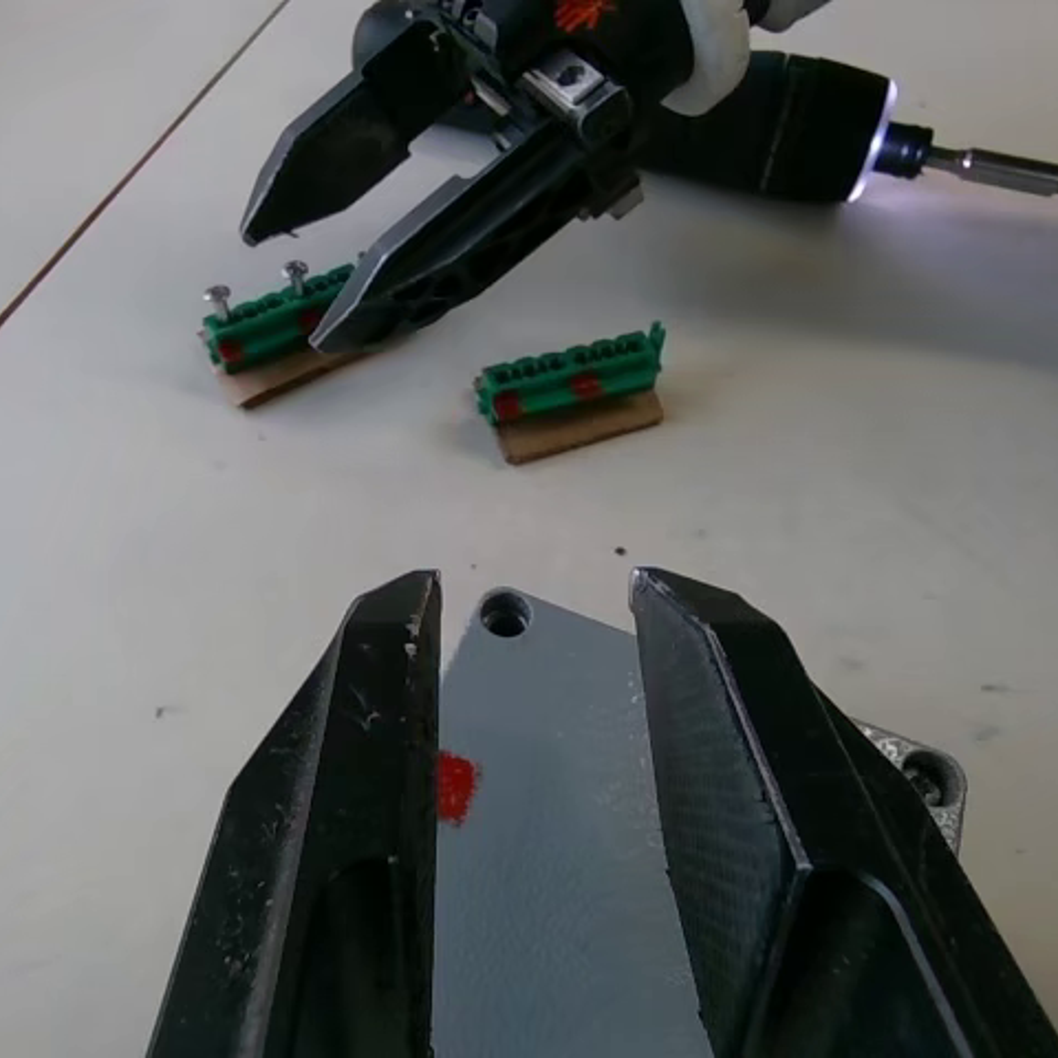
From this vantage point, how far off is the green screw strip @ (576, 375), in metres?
0.216 m from the camera.
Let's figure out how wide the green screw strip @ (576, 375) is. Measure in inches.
It measures about 0.6 in.
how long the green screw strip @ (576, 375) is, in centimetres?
4.8 cm end to end.
